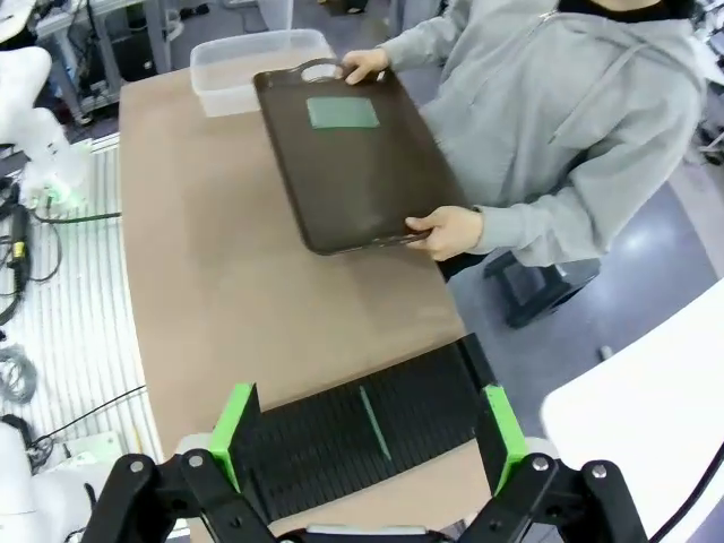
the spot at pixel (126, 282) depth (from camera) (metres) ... 0.82
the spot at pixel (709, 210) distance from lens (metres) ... 2.44
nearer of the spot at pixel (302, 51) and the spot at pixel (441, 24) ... spot at pixel (441, 24)
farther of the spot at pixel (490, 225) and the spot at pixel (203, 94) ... spot at pixel (203, 94)
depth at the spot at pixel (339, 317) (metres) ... 0.73
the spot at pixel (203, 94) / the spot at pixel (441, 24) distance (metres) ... 0.52
